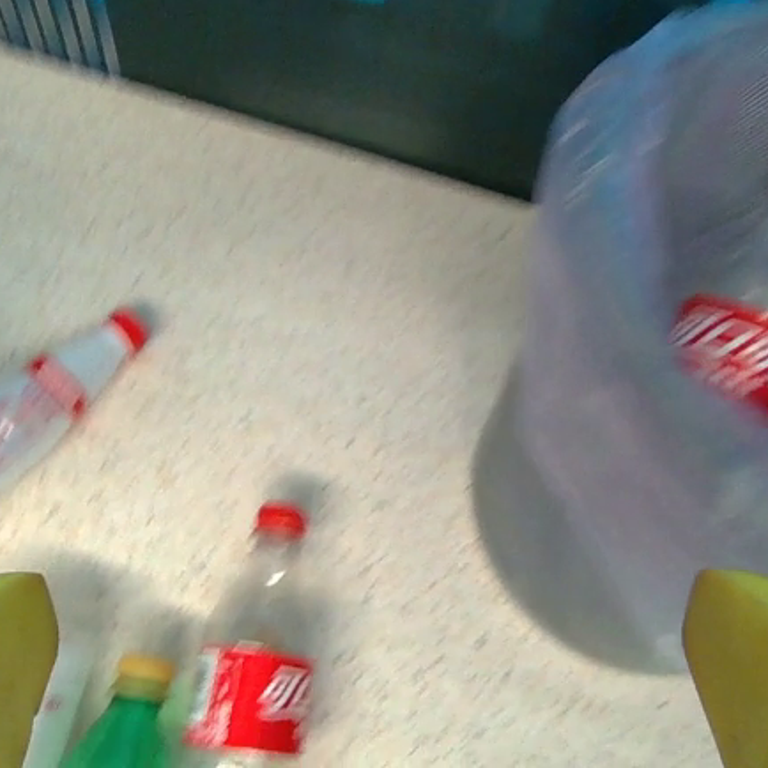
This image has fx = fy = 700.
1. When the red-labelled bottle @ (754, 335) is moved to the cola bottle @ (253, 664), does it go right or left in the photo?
left
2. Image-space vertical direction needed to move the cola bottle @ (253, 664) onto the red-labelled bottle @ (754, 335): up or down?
up
